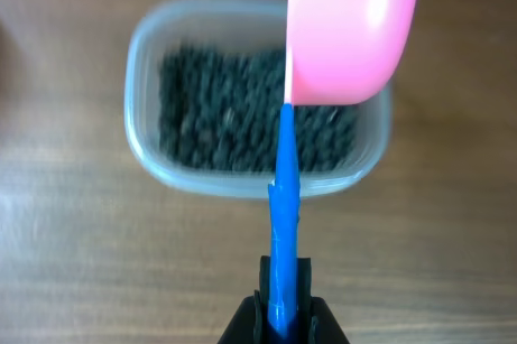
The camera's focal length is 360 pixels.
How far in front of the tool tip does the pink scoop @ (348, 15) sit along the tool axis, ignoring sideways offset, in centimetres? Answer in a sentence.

Ignoring sideways offset, the pink scoop @ (348, 15) is ahead of the fingertips along the gripper's axis by 4 centimetres.

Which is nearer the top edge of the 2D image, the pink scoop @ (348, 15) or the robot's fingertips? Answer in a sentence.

The pink scoop @ (348, 15) is closer to the top edge than the robot's fingertips.

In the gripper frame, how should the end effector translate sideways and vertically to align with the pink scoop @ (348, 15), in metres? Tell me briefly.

Move 0.02 metres to the right and 0.07 metres up.

